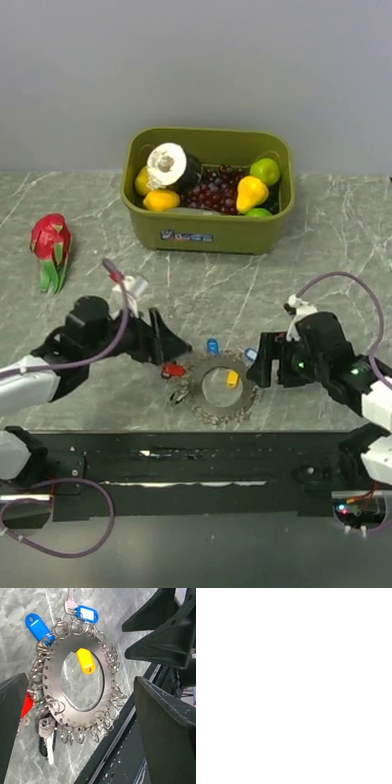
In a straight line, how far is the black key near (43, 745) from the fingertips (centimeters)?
14.2
